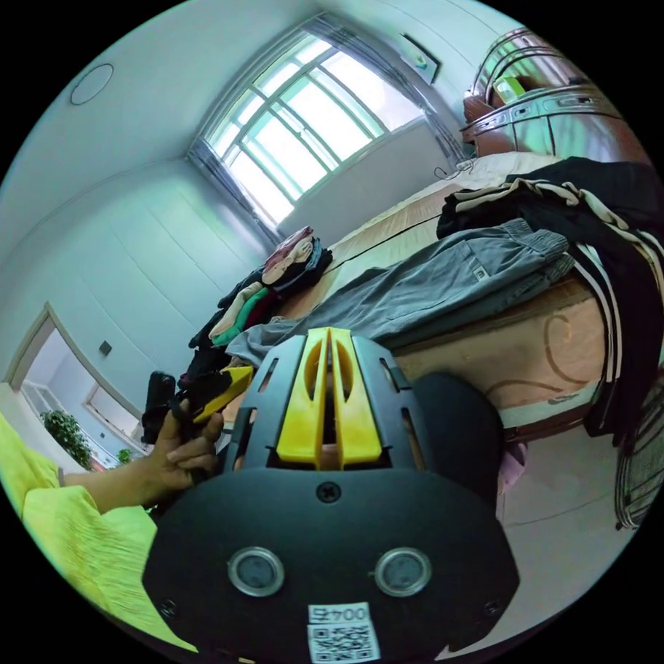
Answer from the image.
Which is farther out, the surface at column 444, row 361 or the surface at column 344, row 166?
The surface at column 344, row 166
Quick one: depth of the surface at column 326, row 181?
Roughly 7.5 ft
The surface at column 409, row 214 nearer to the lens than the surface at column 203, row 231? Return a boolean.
True
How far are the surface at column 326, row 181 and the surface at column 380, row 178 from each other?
Roughly 2.3 ft
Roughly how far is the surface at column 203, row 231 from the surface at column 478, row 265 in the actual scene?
Roughly 10.4 ft
